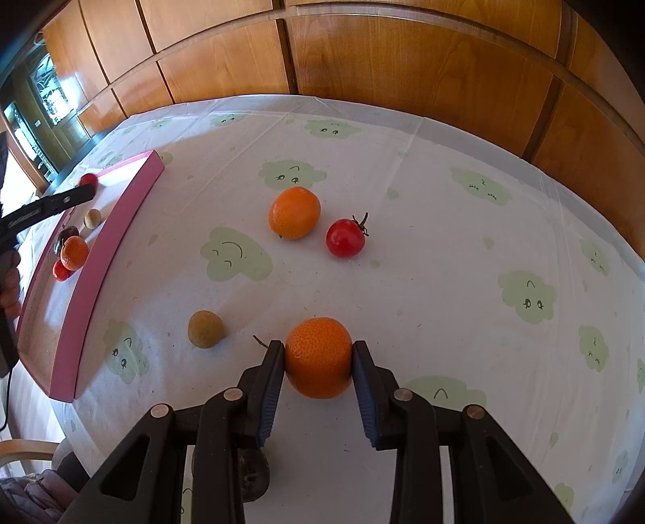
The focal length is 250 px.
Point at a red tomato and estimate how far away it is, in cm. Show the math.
Location: (346, 238)
Opposite edges: (346, 218), (347, 258)
Span in the image = √((347 − 346)² + (258 − 218)²) = 40 px
Actual span ≈ 2.7 cm
Depth = focal length × actual span / span in the image = 250 × 2.7 / 40 = 16.9 cm
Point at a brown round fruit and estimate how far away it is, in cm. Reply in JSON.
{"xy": [205, 329], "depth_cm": 13.8}
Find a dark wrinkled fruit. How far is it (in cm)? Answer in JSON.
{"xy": [252, 476], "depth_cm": 9.3}
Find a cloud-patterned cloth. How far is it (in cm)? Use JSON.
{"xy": [444, 242], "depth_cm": 17.2}
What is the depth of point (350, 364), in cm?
11.3
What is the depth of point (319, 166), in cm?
22.1
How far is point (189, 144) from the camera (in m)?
0.277
